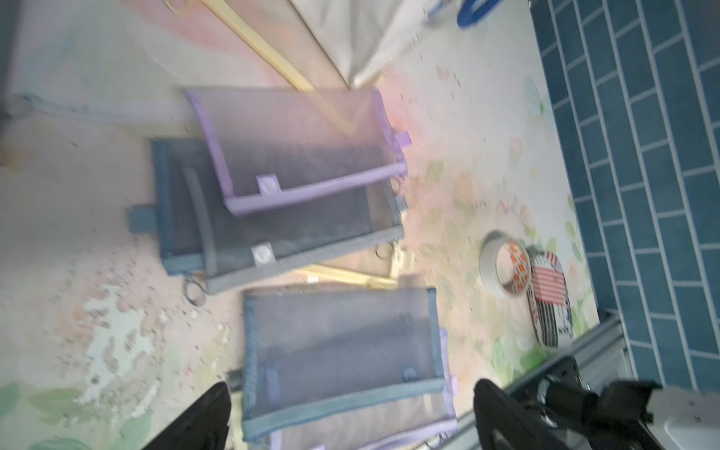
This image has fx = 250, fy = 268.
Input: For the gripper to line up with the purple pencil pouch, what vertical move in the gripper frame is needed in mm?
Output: 46mm up
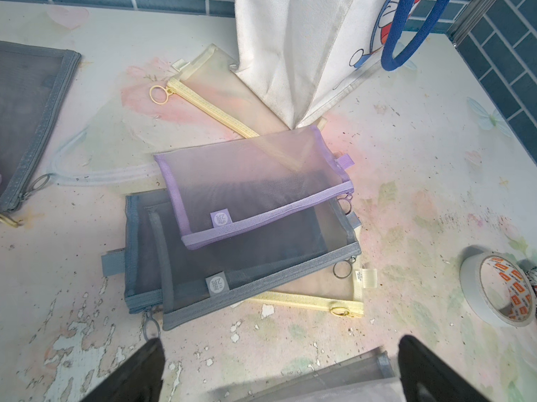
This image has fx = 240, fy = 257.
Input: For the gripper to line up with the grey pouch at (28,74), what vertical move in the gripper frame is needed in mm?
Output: 92mm up
